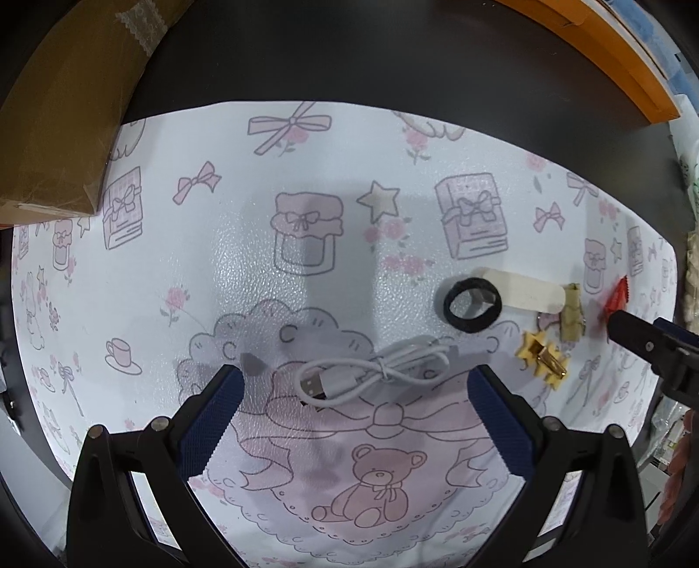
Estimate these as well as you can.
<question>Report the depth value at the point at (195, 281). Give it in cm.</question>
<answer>Around 10.8 cm</answer>
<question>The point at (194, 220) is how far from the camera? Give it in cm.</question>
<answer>Around 10.6 cm</answer>
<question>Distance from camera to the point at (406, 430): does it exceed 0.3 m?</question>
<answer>No</answer>
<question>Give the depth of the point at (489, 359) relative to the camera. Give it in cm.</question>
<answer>Around 12.3 cm</answer>
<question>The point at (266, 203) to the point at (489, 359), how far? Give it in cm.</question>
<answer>Around 13.1 cm</answer>
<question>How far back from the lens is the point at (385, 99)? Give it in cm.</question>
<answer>Around 10.6 cm</answer>
